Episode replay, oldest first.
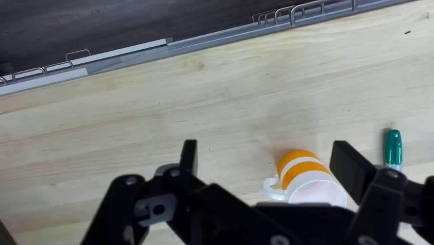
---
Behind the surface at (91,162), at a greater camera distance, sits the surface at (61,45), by 77 cm.
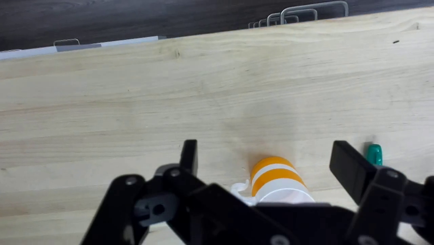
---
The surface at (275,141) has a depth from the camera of 35 cm.
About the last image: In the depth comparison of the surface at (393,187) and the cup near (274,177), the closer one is the surface at (393,187).
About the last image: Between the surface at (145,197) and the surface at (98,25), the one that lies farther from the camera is the surface at (98,25).
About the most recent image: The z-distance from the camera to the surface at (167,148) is 35 cm.
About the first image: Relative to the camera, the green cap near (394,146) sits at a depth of 36 cm.
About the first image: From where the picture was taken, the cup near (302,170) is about 33 cm away.
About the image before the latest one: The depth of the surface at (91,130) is 37 cm.
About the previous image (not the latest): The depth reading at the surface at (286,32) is 31 cm.
